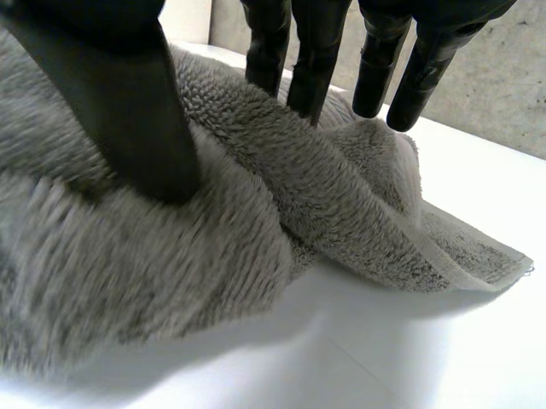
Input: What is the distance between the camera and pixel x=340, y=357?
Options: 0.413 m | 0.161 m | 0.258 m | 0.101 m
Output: 0.161 m
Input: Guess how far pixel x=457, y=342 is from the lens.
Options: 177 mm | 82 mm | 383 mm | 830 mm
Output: 177 mm
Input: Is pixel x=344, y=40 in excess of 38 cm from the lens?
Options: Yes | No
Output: Yes
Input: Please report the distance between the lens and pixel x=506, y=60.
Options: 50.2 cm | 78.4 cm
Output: 50.2 cm
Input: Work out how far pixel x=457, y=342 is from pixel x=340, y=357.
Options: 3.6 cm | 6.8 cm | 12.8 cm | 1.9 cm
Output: 6.8 cm
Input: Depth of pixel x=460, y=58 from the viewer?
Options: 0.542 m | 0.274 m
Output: 0.542 m
